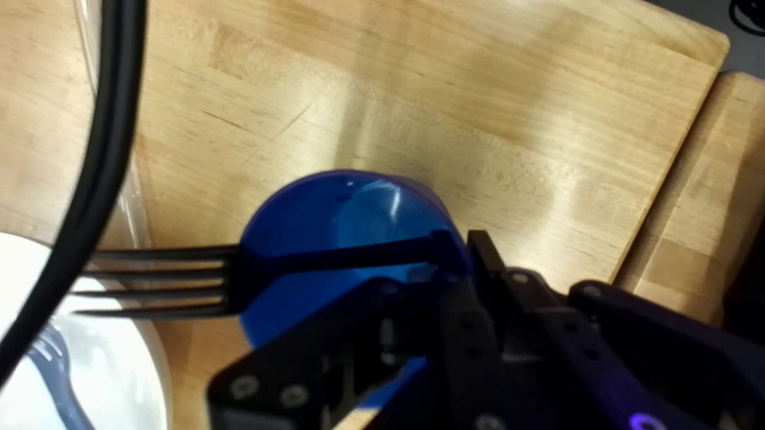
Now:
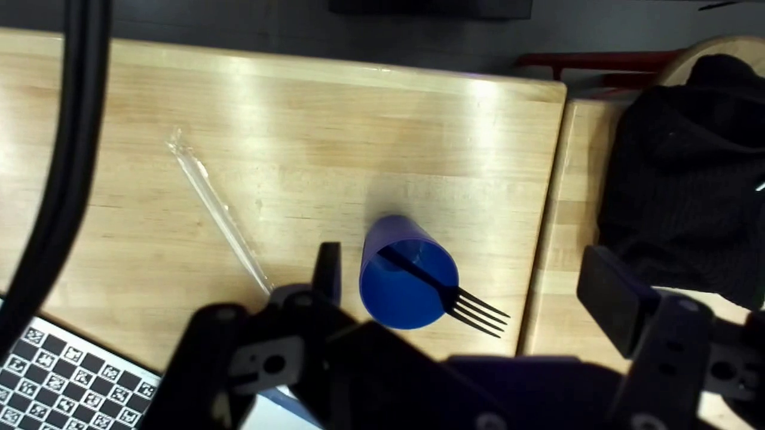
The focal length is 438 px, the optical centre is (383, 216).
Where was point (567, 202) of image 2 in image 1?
[677, 247]
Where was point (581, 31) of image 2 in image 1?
hidden
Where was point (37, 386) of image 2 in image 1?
out of view
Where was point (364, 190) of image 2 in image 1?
[339, 109]
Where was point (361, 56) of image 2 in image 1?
hidden
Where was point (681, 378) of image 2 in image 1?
on the gripper
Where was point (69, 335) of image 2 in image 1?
out of view
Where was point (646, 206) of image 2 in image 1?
out of view
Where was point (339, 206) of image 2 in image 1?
[291, 123]
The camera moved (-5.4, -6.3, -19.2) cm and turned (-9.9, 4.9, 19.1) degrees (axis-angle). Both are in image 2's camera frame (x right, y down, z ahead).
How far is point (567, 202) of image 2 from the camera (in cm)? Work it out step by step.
In image 1: (677, 247)
Lens distortion: small
With the camera's turn undone = (677, 247) rotated by (9.9, -4.9, -19.1) degrees = (613, 84)
Parallax in y = 84 - 202 = -118 px
Pixels from centre = 84 - 216 = -132 px
Depth = (focal length * move down - pixels from centre * move ahead) / parallax = (438 * (-6.3) - (-132) * (-19.2)) / (-118) = (-2759.4 - 2534.4) / (-118) = -5293.8 / (-118) = 44.9 cm
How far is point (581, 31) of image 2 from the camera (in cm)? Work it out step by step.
In image 1: hidden, so can't triangulate
Depth ~ 137.0 cm
